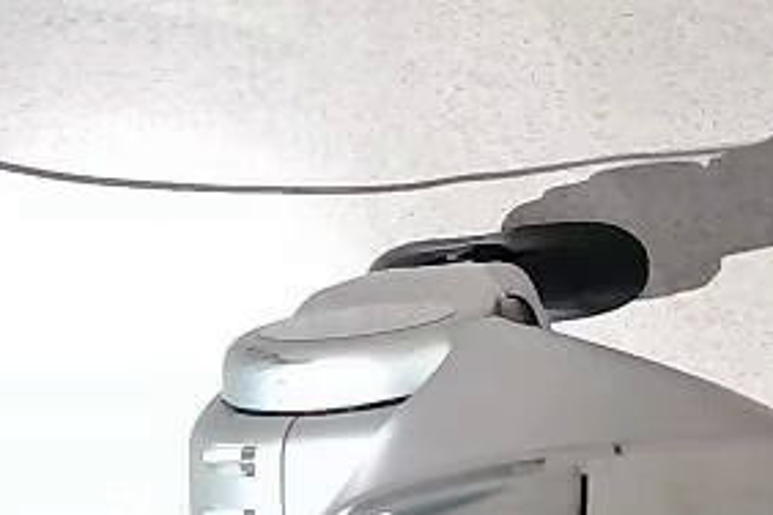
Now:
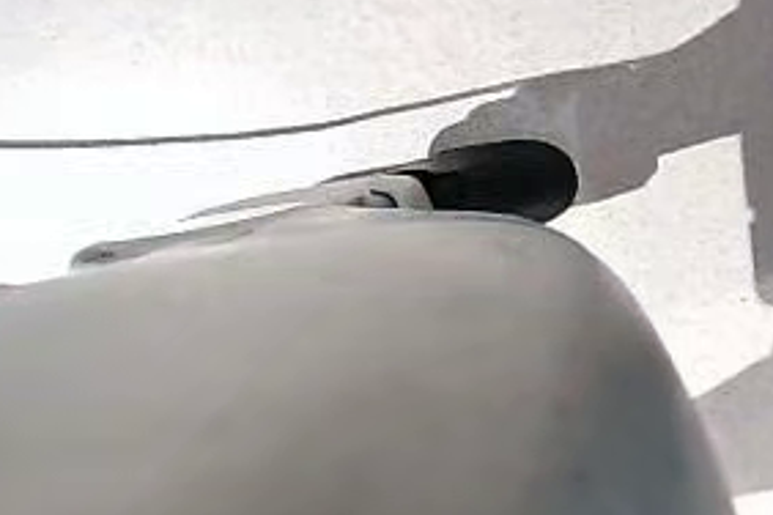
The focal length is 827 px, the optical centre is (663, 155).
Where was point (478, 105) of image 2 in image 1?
[557, 184]
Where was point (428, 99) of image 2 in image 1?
[508, 172]
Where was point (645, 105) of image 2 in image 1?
[720, 198]
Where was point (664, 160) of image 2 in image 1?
[734, 257]
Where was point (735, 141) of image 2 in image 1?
out of view
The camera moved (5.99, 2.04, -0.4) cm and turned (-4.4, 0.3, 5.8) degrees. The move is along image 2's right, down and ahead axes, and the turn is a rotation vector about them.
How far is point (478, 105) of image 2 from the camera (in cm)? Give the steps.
Match in image 1: (557, 184)
Lens distortion: small
Without the rotation = (557, 184) rotated by (4.4, -0.3, -5.8) degrees = (553, 131)
Shift in x = 553 - 478 = 75 px
Pixels from centre = 553 - 663 = -110 px
Depth = (focal length × move right - pixels from centre × move ahead) / shift = (827 × 5.99 - (-110) × (-0.4)) / 75 = (4953.73 - 44) / 75 = 4909.73 / 75 = 65.5 cm
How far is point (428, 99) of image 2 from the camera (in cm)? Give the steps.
Match in image 1: (508, 172)
Lens distortion: small
Without the rotation = (508, 172) rotated by (4.4, -0.3, -5.8) degrees = (503, 124)
Shift in x = 503 - 428 = 75 px
Pixels from centre = 503 - 663 = -160 px
Depth = (focal length × move right - pixels from centre × move ahead) / shift = (827 × 5.99 - (-160) × (-0.4)) / 75 = (4953.73 - 64) / 75 = 4889.73 / 75 = 65.2 cm
